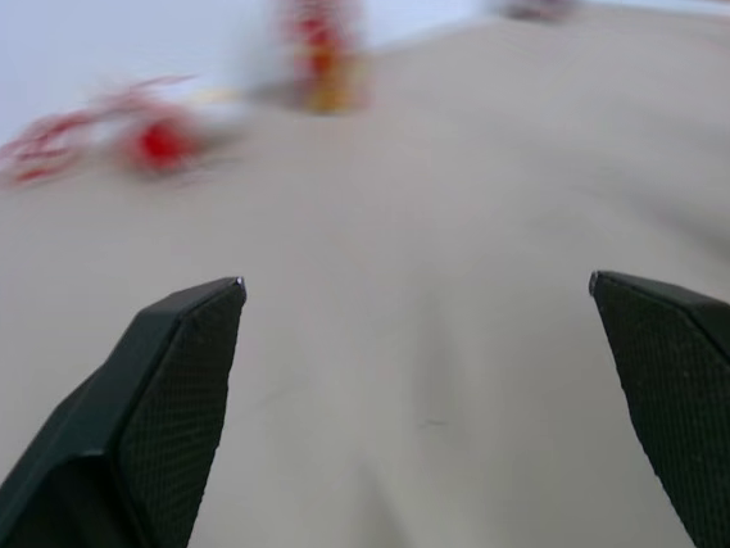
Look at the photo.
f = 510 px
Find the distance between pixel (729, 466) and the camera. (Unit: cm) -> 6.3 cm.
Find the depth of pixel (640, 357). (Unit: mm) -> 84 mm.
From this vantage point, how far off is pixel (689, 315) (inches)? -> 2.8 in.
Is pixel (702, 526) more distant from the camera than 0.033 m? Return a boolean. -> True
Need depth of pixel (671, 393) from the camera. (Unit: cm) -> 7.5 cm.
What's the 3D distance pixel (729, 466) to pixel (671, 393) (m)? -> 0.013 m.
